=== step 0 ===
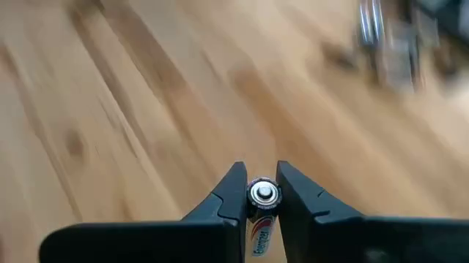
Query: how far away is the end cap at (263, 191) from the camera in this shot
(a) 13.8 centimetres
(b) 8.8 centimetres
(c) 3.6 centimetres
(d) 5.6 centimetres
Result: b
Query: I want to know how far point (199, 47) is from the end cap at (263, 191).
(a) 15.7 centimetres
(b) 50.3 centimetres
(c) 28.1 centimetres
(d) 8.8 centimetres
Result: c
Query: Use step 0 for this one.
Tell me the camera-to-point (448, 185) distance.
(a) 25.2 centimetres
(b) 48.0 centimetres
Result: a
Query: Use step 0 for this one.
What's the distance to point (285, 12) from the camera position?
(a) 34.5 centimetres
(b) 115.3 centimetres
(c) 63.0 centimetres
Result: a
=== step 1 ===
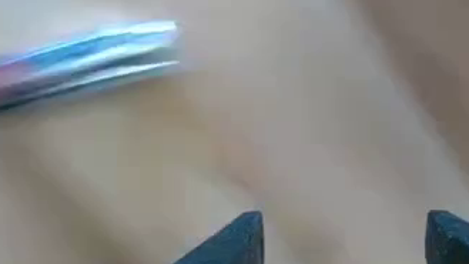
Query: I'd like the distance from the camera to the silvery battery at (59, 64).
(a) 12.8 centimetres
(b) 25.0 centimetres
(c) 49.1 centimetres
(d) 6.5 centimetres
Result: a
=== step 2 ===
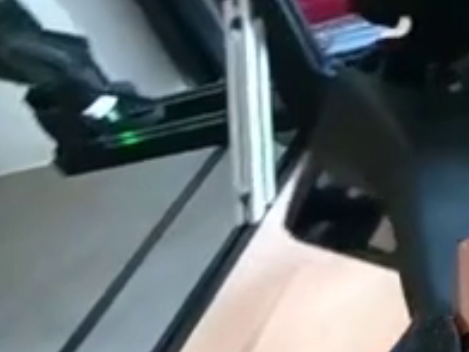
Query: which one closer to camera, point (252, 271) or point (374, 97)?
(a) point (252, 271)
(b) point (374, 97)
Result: b
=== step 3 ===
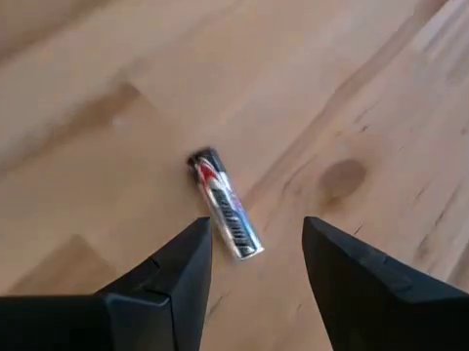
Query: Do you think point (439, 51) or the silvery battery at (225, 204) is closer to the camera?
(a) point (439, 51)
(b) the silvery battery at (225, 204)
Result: b
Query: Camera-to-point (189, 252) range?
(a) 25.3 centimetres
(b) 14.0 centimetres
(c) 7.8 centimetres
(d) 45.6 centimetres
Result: c
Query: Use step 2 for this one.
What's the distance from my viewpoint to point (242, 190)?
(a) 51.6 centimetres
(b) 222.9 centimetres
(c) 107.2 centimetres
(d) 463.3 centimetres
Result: a
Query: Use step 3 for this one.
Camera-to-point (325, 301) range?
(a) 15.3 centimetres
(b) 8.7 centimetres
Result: b
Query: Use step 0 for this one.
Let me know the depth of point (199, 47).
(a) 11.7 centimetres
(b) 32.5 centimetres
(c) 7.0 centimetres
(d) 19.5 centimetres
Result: b
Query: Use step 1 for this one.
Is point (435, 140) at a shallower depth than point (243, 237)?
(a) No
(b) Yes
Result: a
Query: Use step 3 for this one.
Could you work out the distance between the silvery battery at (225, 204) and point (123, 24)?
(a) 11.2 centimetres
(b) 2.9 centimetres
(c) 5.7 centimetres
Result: a
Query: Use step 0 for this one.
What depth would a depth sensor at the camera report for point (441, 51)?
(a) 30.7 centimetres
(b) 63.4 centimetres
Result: a
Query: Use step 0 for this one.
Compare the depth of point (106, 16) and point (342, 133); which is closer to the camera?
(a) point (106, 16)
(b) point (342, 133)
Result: b
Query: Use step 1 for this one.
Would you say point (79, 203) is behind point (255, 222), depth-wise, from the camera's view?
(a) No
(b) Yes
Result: b
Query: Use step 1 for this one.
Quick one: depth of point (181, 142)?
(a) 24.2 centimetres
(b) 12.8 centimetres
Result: b
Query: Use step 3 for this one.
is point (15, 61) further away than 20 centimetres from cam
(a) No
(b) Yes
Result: a
